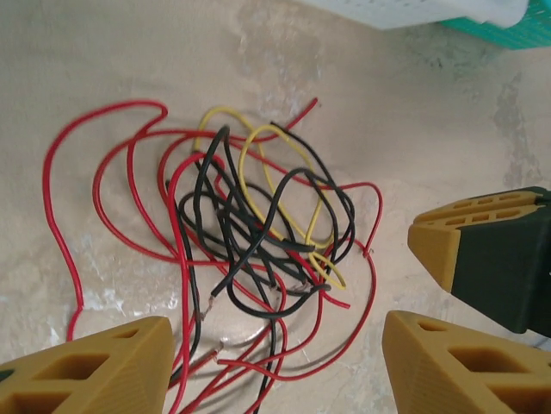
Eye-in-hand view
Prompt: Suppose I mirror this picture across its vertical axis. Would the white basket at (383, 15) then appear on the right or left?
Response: left

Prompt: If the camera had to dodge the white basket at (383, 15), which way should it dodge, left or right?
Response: left

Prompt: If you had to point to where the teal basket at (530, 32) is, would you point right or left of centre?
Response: right

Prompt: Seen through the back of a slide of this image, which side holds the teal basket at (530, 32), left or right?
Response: left

